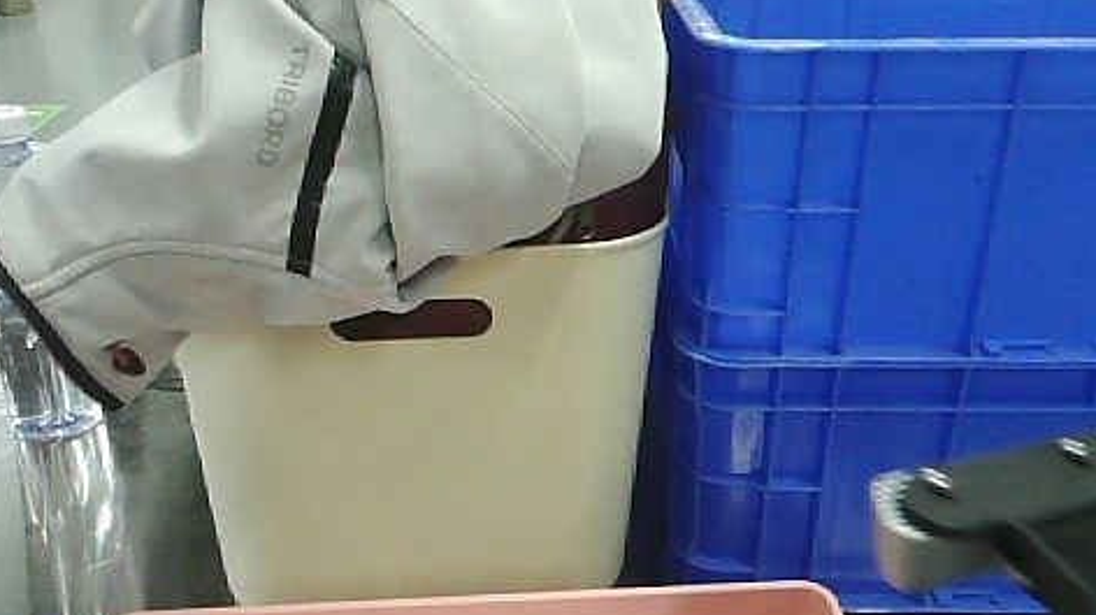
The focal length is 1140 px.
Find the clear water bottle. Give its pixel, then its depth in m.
(63, 460), 0.806 m
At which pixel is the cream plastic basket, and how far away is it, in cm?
(512, 456), 58.6 cm
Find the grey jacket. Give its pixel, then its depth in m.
(377, 42), 0.410 m
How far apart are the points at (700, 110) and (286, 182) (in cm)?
22.0
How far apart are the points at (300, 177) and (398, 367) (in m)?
0.153
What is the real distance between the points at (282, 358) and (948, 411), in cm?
34.2
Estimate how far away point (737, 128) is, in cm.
53.1
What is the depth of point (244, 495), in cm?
58.9
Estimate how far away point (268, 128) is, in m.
0.412
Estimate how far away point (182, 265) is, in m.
0.437
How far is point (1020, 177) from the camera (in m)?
0.543
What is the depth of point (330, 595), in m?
0.617
